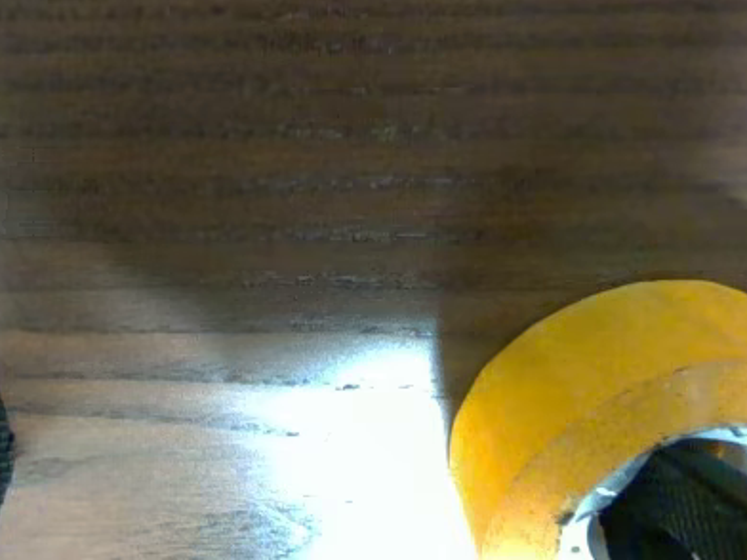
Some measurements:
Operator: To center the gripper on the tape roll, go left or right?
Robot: right
